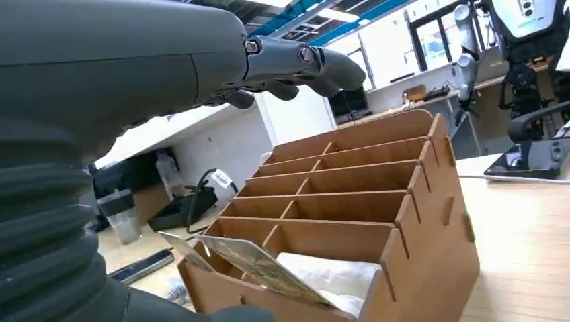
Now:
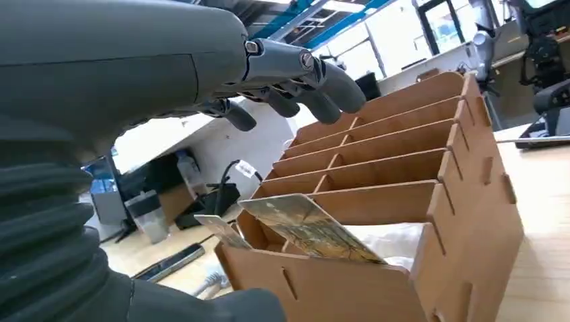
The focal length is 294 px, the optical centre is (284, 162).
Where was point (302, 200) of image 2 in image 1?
[251, 247]
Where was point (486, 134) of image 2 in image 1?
[450, 174]
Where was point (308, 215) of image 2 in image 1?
[259, 258]
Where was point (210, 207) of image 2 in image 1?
[184, 212]
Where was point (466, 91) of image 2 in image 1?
[433, 132]
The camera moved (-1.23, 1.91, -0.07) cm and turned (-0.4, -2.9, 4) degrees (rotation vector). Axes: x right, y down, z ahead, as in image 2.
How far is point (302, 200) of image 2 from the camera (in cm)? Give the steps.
Match in image 1: (251, 247)
Lens distortion: small
With the camera's turn undone = (251, 247) rotated by (0.4, 2.9, -4) degrees = (272, 246)
Shift in y = 246 - 200 = 46 px
Pixels from centre = 246 - 162 = 84 px
Depth = (focal length × move down - pixels from centre × move ahead) / shift = (294 × 1.91 - 84 × (-0.07)) / 46 = (561.54 - (-5.88)) / 46 = 567.42 / 46 = 12.3 cm
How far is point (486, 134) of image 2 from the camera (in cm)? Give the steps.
Match in image 1: (450, 174)
Lens distortion: small
With the camera's turn undone = (450, 174) rotated by (0.4, 2.9, -4) degrees = (471, 160)
Shift in y = 160 - 134 = 26 px
Pixels from centre = 160 - 162 = -2 px
Depth = (focal length × move down - pixels from centre × move ahead) / shift = (294 × 1.91 - (-2) × (-0.07)) / 26 = (561.54 - 0.14) / 26 = 561.4 / 26 = 21.6 cm
